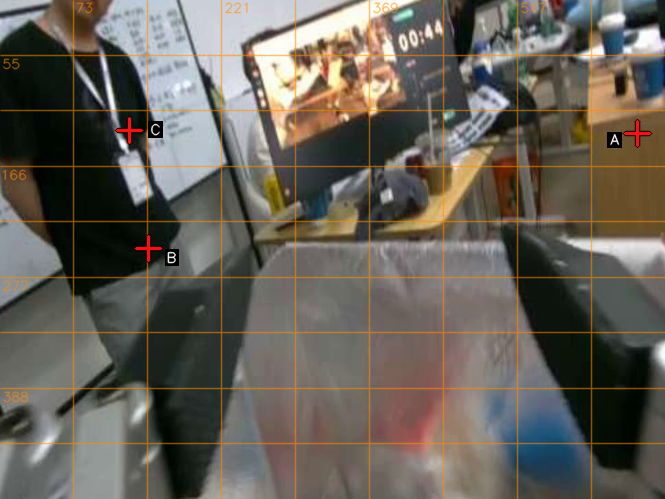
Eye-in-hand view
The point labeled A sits 4 ft from the camera.
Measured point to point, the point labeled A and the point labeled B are 5 ft apart.
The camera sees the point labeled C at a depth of 5 ft.
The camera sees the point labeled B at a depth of 5 ft.
